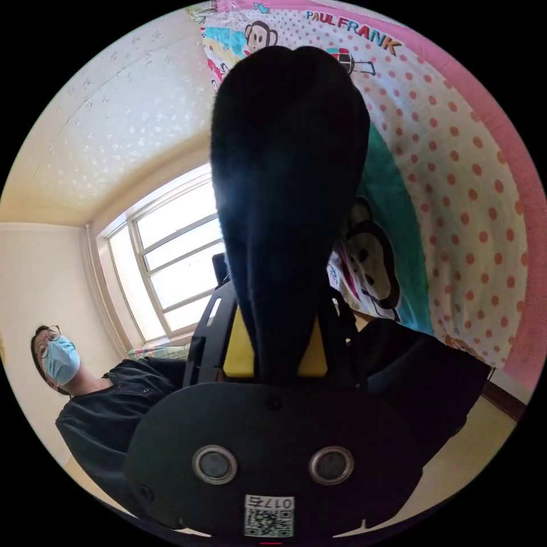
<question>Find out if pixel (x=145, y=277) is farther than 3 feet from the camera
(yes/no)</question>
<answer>yes</answer>
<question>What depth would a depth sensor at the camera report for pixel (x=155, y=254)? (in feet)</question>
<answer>6.1</answer>
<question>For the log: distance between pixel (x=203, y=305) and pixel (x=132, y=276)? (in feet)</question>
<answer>4.1</answer>
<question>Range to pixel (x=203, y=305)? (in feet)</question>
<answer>6.6</answer>
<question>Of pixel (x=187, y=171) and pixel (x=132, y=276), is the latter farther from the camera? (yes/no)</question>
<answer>yes</answer>
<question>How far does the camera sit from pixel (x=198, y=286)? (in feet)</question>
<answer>6.5</answer>
